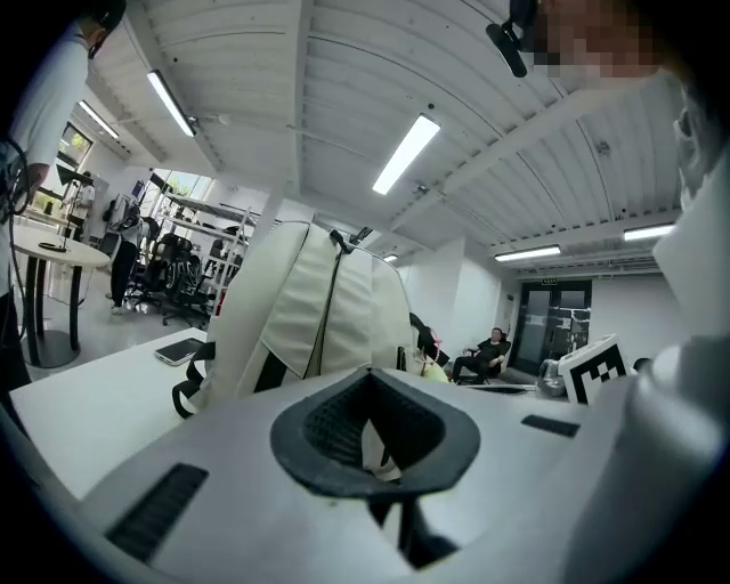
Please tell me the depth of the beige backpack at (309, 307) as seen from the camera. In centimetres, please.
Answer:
It's about 22.1 cm away.
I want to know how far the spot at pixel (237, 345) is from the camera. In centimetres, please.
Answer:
Approximately 17.6 cm.
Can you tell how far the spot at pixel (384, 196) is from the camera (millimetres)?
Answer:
It's about 2877 mm away.
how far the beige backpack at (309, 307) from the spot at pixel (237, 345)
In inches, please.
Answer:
They're about 4.1 in apart.
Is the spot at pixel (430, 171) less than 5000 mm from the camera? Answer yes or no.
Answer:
yes
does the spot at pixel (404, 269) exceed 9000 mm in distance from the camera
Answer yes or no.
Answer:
no
